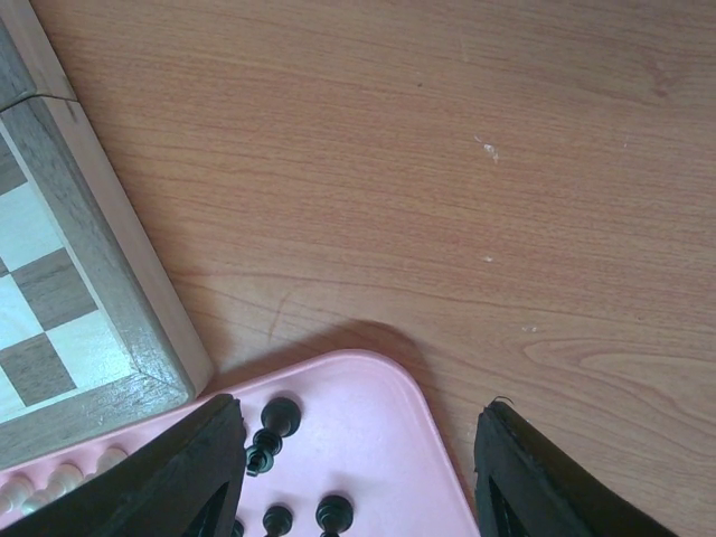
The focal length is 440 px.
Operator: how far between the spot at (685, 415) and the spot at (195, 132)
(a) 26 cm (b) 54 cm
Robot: a
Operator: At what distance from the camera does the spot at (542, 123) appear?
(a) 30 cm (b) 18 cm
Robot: b
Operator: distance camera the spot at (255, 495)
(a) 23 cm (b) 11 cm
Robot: a
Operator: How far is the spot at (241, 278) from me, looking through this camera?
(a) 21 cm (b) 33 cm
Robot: a
